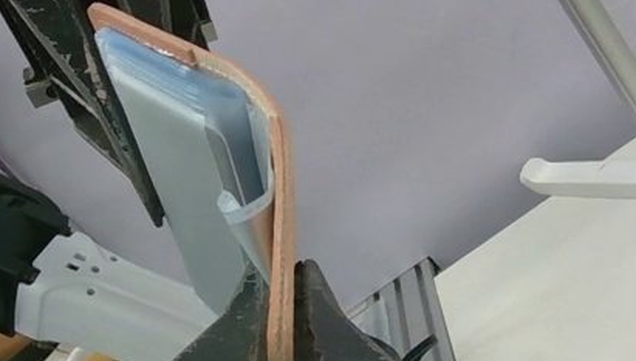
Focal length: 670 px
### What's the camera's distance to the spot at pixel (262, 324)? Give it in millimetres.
102 millimetres

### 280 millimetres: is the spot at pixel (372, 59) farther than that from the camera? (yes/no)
yes

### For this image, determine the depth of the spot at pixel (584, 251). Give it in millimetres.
586 millimetres

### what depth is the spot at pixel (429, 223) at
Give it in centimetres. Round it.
75 centimetres

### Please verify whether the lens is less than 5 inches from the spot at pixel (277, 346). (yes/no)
yes

